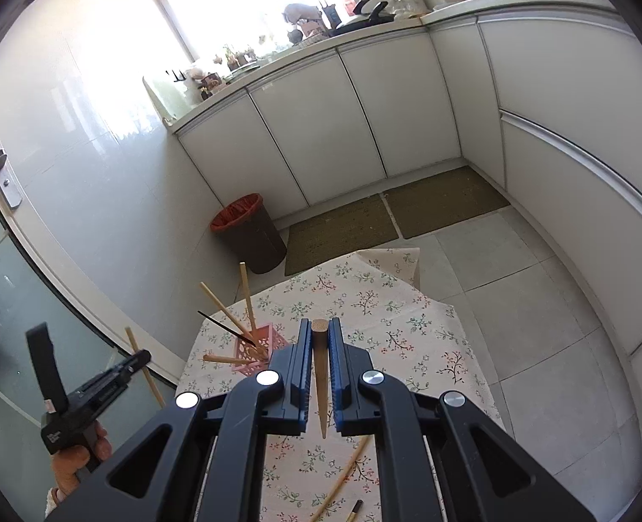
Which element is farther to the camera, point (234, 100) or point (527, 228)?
point (234, 100)

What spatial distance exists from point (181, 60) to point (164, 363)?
1679 mm

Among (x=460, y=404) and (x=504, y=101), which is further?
(x=504, y=101)

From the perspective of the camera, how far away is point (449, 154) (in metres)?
1.07

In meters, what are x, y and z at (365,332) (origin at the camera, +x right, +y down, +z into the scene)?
(0.080, 0.128, 0.448)

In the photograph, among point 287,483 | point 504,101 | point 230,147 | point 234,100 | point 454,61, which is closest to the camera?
point 287,483

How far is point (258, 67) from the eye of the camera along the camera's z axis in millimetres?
1135

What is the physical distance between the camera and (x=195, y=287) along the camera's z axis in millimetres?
907

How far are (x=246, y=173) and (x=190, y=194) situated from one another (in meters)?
0.28

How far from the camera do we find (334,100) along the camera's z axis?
3.023 ft

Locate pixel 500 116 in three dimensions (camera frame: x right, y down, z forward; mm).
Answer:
(573, -464, 589)

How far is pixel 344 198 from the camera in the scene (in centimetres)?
125.6

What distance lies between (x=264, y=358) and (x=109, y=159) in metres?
0.82

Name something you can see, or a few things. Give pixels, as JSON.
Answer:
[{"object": "glossy wall", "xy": [92, 124]}, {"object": "blown-out window", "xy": [248, 13]}]

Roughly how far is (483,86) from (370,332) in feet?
2.79

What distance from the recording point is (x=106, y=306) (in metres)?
0.43

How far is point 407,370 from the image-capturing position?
0.36 m

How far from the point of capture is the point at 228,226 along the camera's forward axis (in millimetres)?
980
